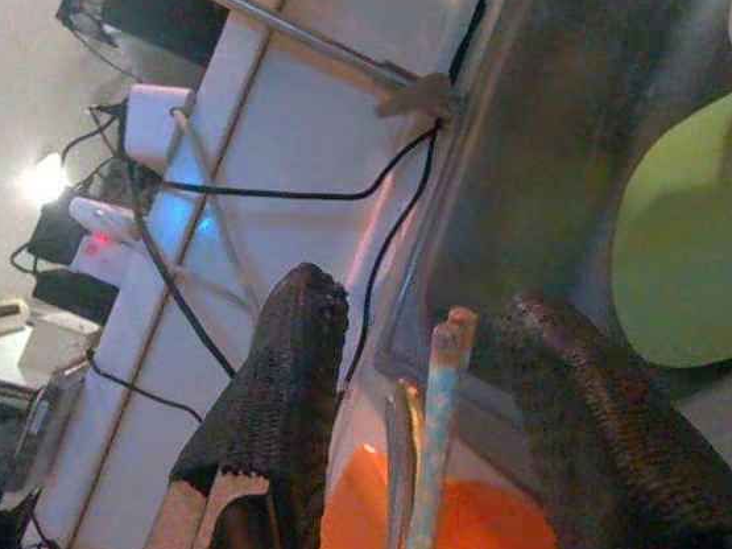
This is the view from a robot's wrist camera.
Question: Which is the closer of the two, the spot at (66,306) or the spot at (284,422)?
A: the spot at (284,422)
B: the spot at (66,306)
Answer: A

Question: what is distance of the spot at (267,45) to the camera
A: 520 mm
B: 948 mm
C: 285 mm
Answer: A

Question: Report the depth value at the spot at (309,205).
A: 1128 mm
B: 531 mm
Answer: B

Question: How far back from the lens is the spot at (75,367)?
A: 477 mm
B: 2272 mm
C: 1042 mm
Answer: A

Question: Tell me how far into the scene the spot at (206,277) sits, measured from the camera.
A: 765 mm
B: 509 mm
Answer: B

